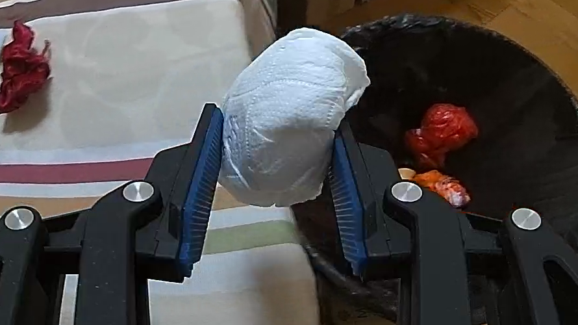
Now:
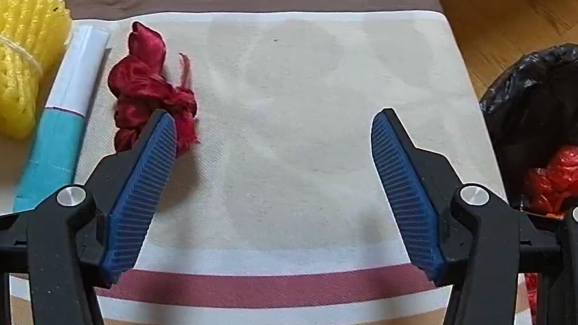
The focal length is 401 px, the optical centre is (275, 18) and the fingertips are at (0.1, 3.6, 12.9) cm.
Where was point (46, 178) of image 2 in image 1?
out of view
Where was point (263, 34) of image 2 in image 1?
[99, 23]
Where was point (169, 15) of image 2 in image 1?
[43, 19]
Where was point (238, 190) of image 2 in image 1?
[69, 116]
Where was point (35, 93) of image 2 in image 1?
out of view
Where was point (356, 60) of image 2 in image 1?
[157, 32]
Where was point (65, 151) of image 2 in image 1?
out of view
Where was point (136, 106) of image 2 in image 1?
[12, 65]
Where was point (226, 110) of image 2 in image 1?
[70, 71]
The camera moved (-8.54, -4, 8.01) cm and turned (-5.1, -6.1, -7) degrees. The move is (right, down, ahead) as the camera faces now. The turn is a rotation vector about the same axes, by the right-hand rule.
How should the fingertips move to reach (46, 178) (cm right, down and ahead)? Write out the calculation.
Same point in image 1: out of view, so can't triangulate
Estimated depth: about 13.0 cm
Right of the camera: about -9.0 cm
Down from the camera: about 6.3 cm
From the fingertips = (right, down, depth) - fingertips = (-9.0, 6.3, 13.0) - (0.1, 3.6, 12.9) = (-9.1, 2.7, 0.1) cm
Is that point where the fingertips would close? no
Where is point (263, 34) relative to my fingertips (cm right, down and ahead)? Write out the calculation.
Same point in image 1: (99, 23)
Lens distortion: too large to triangulate
Estimated depth: about 18.9 cm
Right of the camera = (x - centre x) * depth / focal length = (263 - 275) * 18.9 / 401 = -0.6 cm
Down from the camera = (y - centre y) * depth / focal length = (34 - 18) * 18.9 / 401 = 0.8 cm
From the fingertips = (right, down, depth) - fingertips = (-0.6, 0.8, 18.9) - (0.1, 3.6, 12.9) = (-0.7, -2.8, 6.0) cm
Is that point where the fingertips would close? no
